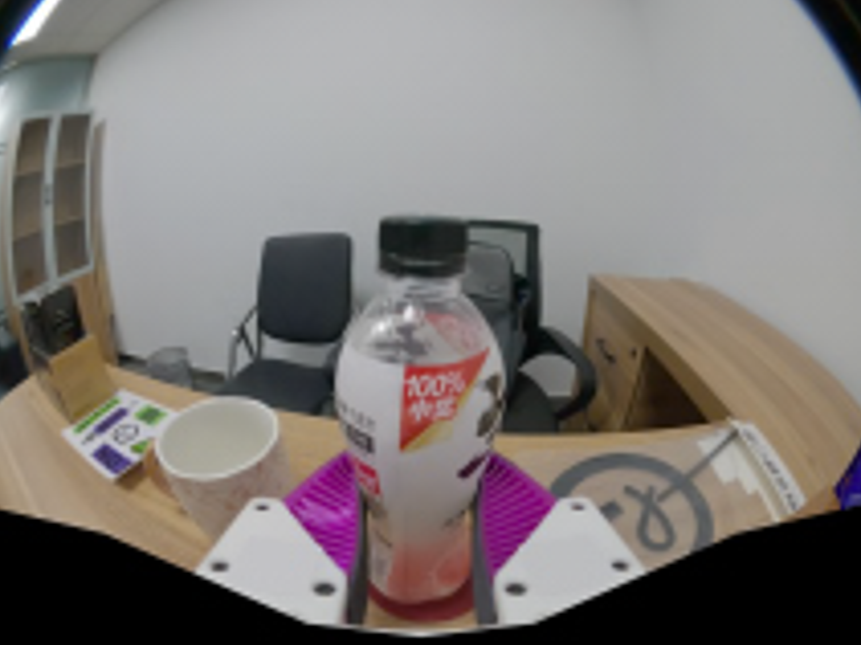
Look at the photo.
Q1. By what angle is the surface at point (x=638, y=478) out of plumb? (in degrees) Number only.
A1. 90

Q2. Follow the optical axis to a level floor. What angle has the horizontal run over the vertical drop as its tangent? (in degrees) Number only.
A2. 70

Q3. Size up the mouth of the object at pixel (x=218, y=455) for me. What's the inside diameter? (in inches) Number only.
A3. 3.3

